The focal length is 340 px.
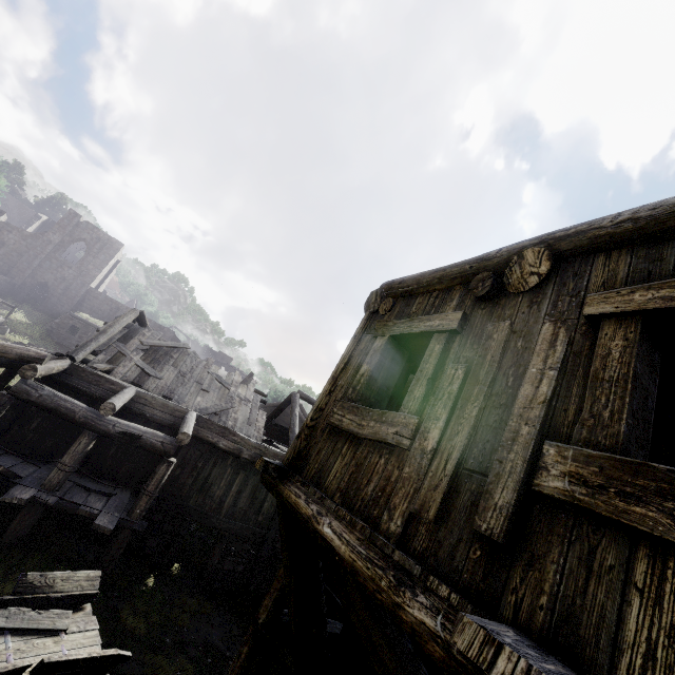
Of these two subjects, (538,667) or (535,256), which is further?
(535,256)

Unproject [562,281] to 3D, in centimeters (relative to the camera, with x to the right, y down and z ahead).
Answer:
(179, -45, 268)

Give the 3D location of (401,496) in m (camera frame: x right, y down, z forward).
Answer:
(0.48, 1.20, 2.56)

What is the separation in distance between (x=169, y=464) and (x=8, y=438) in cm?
518

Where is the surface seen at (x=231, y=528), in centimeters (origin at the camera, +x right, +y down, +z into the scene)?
(-397, 717, 1263)

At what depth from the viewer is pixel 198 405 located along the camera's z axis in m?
14.0

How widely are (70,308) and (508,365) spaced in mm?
45268

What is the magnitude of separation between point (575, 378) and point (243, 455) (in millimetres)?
13000

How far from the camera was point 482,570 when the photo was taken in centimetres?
191

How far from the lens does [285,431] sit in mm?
21391

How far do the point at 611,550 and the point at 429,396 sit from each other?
5.26 ft

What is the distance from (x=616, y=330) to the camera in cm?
211

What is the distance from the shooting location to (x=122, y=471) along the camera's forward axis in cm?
1158

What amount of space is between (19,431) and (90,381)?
7.63 ft

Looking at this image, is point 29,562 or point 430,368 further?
point 29,562

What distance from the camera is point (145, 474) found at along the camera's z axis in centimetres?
1183

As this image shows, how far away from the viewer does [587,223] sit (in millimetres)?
2760

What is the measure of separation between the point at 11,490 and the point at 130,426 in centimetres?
279

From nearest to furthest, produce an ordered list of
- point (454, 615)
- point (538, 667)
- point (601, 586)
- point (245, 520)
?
point (538, 667) < point (601, 586) < point (454, 615) < point (245, 520)

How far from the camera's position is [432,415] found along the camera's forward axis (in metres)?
2.80

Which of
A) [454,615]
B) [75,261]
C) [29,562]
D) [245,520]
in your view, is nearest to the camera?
[454,615]

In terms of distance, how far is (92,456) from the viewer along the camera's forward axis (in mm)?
11312

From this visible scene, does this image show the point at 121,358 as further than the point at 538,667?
Yes
